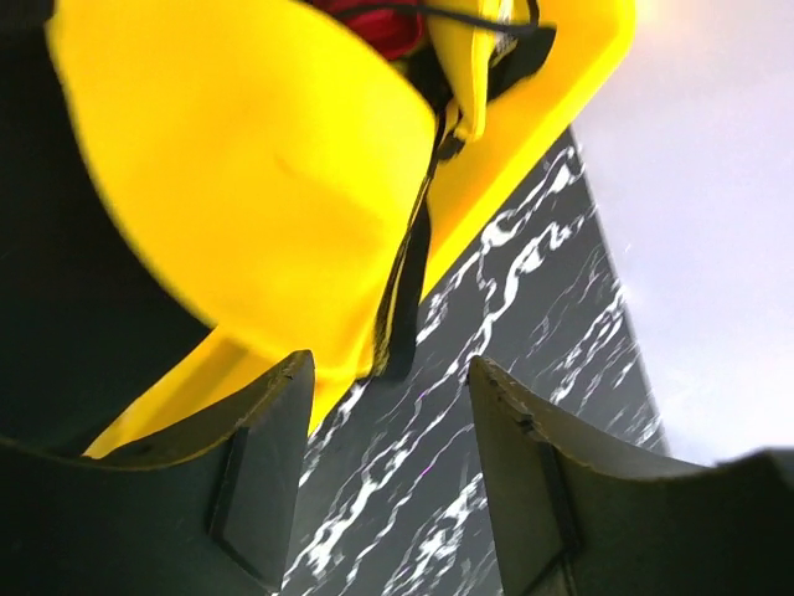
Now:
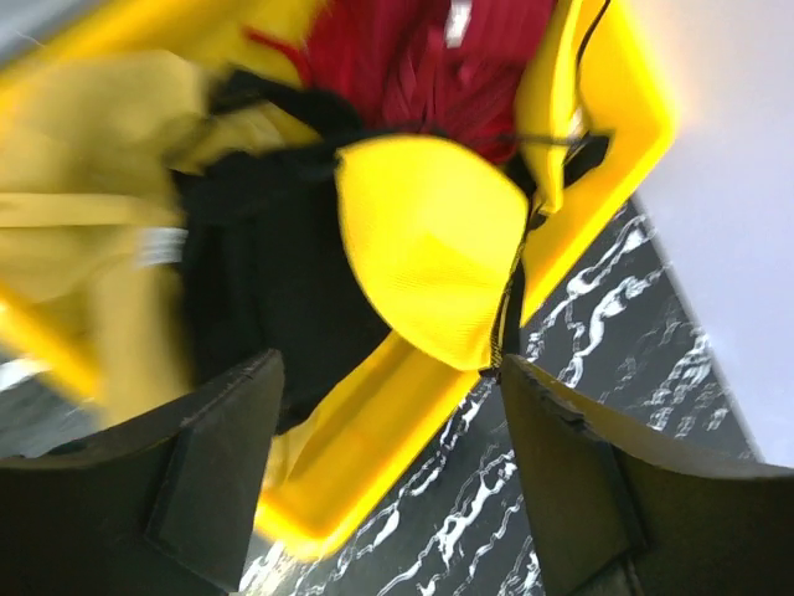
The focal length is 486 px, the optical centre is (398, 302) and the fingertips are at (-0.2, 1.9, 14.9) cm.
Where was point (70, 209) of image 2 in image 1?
out of view
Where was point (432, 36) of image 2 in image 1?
out of view
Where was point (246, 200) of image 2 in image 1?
out of view
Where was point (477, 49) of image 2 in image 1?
out of view
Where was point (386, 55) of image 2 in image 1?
out of view
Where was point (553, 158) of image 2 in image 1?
[477, 55]
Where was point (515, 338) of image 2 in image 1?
[411, 319]
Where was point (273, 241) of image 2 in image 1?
out of view
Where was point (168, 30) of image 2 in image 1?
out of view
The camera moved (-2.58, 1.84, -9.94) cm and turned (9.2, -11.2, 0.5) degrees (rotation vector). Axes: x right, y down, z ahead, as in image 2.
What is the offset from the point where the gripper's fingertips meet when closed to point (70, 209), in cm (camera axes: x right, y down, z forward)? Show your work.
Same point in image 1: out of view, so can't triangulate
Depth ≈ 18.5 cm
Right of the camera ≈ -12.7 cm
Down from the camera ≈ -3.6 cm
From the fingertips = (right, down, depth) - fingertips = (-12.7, -3.6, 18.5) - (-0.2, 1.9, 14.9) = (-12.5, -5.5, 3.6) cm
Would the fingertips close on that exact spot? no
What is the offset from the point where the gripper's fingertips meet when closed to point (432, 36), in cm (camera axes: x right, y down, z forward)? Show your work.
Same point in image 1: out of view, so can't triangulate
Depth ≈ 23.1 cm
Right of the camera ≈ 1.6 cm
Down from the camera ≈ -12.8 cm
From the fingertips = (right, down, depth) - fingertips = (1.6, -12.8, 23.1) - (-0.2, 1.9, 14.9) = (1.8, -14.7, 8.2) cm
Would the fingertips close on that exact spot? no
